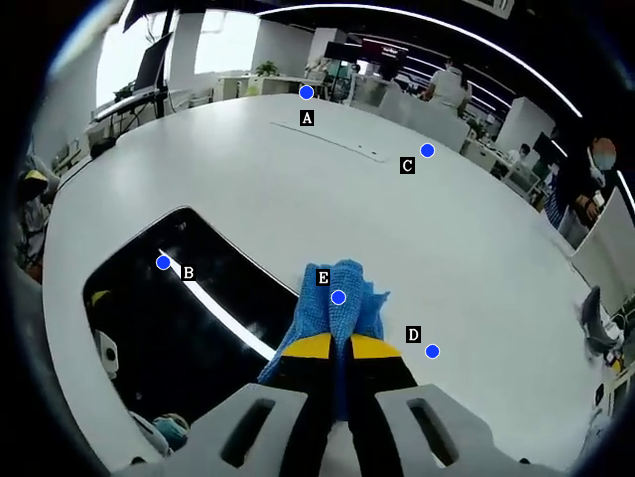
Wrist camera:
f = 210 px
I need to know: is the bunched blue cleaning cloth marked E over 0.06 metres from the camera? yes
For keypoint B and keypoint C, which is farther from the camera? Between keypoint B and keypoint C, the object deeper in the scene is keypoint C.
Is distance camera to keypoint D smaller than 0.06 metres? no
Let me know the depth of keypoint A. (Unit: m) Seen from the camera, keypoint A lies at a depth of 3.374 metres.
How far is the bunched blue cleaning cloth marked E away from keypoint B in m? distance from the bunched blue cleaning cloth marked E to keypoint B is roughly 0.147 metres
